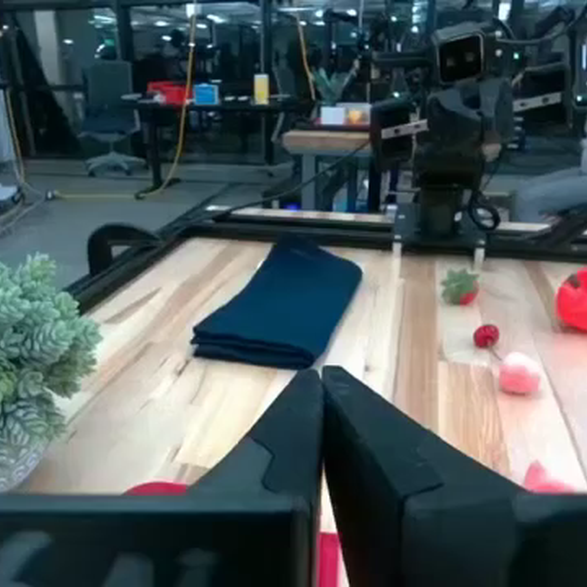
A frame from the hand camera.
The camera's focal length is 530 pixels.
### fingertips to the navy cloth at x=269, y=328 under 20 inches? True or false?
True.

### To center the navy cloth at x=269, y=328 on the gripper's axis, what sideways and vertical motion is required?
0.4 inches left, then 5.4 inches down.

